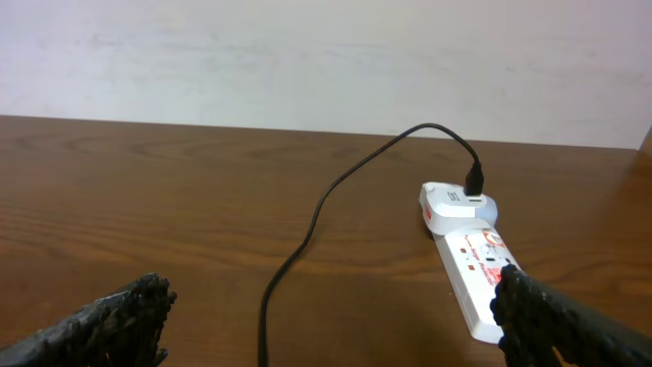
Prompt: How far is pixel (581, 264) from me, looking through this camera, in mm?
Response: Approximately 345 mm.

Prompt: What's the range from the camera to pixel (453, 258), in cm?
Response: 31.5 cm or so.

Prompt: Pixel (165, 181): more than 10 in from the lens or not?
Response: yes

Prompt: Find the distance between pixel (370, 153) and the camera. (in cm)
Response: 54.9 cm.

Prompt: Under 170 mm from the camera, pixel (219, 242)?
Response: no

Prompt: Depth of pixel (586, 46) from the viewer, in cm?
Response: Roughly 53.6 cm.

